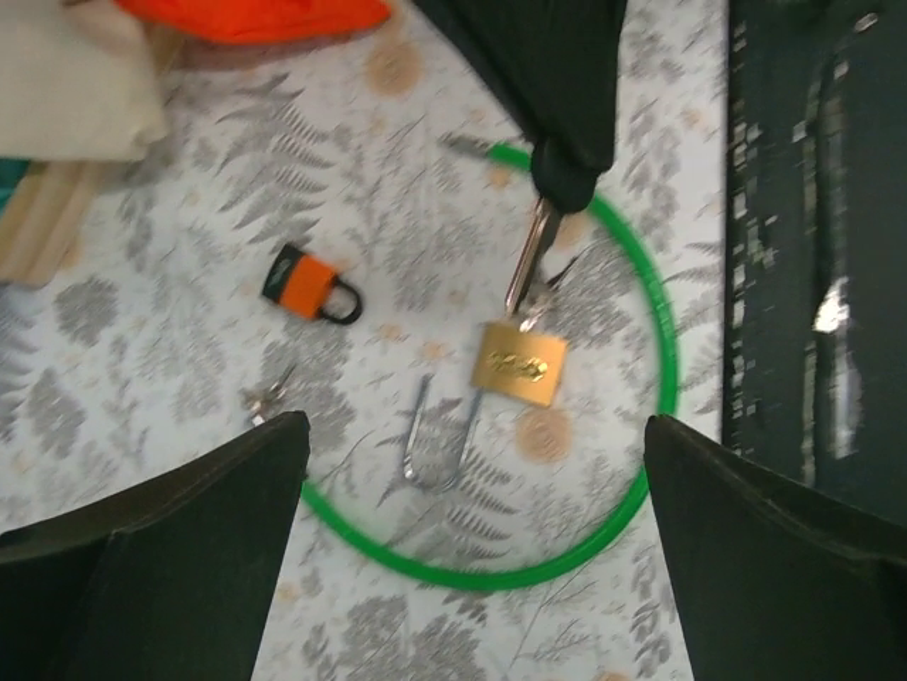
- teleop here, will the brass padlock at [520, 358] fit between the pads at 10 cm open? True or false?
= True.
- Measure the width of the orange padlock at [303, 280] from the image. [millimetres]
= 41
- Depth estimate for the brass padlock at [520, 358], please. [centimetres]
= 40.5
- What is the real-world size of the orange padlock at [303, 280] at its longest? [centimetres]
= 7.1
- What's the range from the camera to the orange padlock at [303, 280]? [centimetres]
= 43.5
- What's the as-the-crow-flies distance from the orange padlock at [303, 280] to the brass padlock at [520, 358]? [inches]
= 6.5
